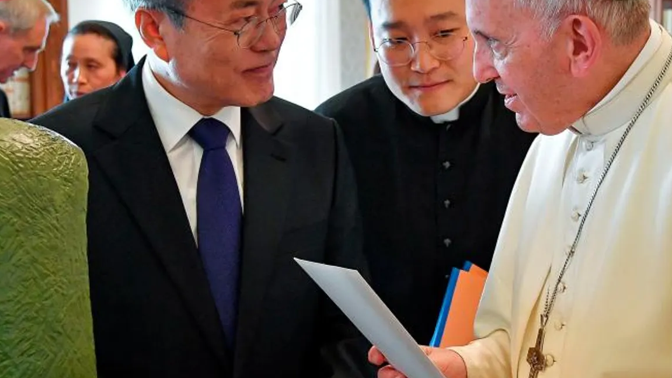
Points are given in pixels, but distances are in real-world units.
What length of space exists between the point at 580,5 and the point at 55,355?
924 mm

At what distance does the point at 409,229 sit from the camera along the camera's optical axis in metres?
2.05

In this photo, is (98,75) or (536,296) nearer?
(536,296)

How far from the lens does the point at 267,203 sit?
163cm

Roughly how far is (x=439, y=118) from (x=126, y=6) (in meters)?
0.69

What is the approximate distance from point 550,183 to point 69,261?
43.2 inches

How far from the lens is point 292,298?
1.62 metres

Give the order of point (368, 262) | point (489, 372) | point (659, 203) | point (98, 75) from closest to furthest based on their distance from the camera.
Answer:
point (659, 203)
point (489, 372)
point (368, 262)
point (98, 75)

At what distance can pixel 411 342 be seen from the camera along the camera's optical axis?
3.99ft

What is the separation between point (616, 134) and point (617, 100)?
0.26 feet

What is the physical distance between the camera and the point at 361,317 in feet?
4.05

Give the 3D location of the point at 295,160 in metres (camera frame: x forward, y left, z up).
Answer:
(1.69, 0.07, 0.05)

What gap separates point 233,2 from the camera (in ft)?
5.35

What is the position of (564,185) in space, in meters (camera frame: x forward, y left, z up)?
(1.59, -0.39, 0.01)

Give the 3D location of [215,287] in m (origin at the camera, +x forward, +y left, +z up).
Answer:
(1.59, 0.20, -0.16)

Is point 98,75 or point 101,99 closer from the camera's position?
point 101,99

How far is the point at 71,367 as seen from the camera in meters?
0.68

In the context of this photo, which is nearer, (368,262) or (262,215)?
(262,215)

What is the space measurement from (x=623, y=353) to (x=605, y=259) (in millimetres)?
140

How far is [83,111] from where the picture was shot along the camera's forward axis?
163 cm

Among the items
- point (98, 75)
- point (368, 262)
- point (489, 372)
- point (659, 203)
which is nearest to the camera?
point (659, 203)

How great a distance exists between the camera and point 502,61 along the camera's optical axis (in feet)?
4.53

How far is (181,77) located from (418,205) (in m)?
0.64
